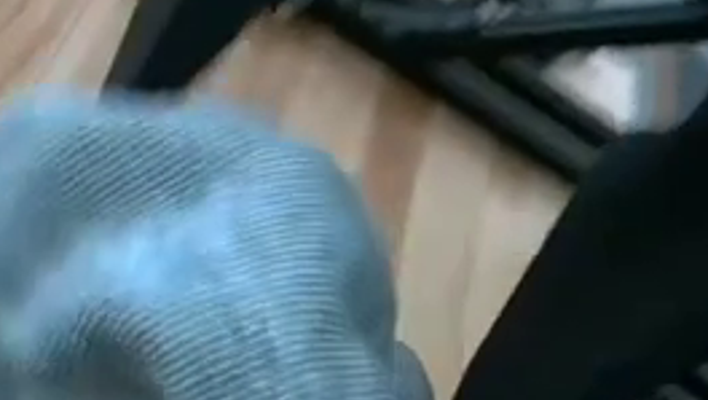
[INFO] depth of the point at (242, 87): 54.7 centimetres.
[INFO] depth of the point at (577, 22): 59.8 centimetres.
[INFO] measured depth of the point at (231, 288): 9.0 centimetres.
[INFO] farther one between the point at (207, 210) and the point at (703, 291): The point at (703, 291).
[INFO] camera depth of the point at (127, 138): 9.8 centimetres.
